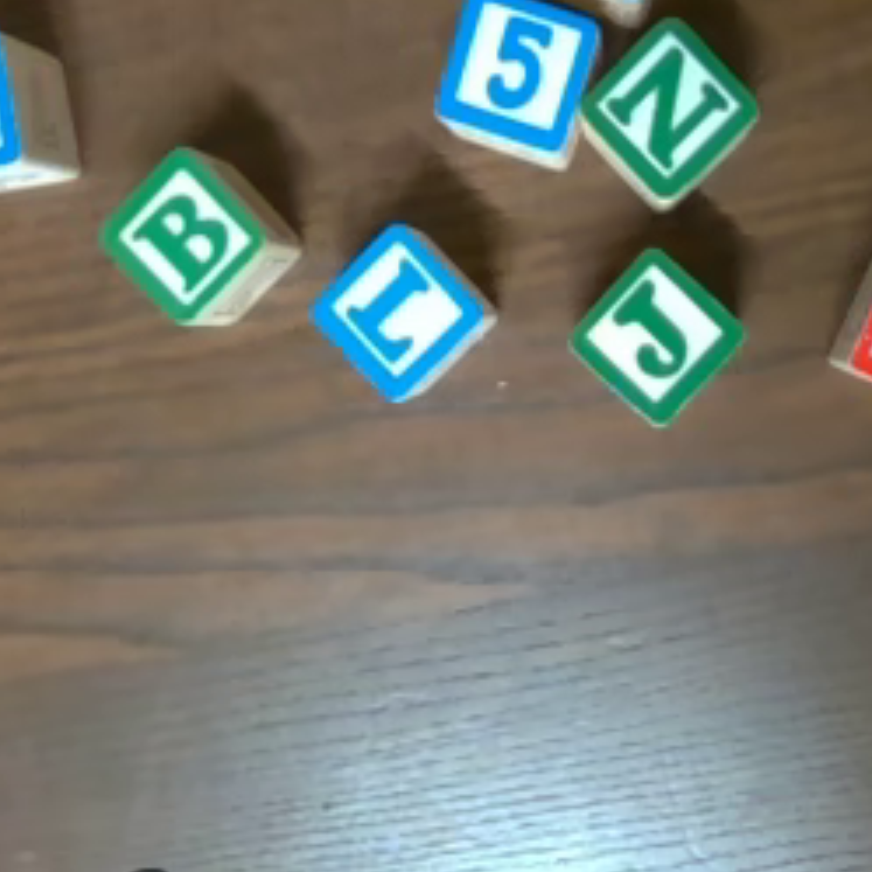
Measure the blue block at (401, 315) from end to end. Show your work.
Actual span: about 3.2 cm
Edges: (353, 364), (450, 267)
Apparent span = sqrt((450 - 353)^2 + (364 - 267)^2) = 137 px
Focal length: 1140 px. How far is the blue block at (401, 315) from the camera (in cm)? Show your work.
Depth = focal length * actual span / apparent span = 1140 * 3.2 / 137 = 26.6 cm
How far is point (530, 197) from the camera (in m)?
0.28
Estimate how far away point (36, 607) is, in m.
0.31
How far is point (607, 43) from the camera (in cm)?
27.4
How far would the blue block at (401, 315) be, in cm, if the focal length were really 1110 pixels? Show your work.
Depth = focal length * actual span / apparent span = 1110 * 3.2 / 137 = 25.9 cm
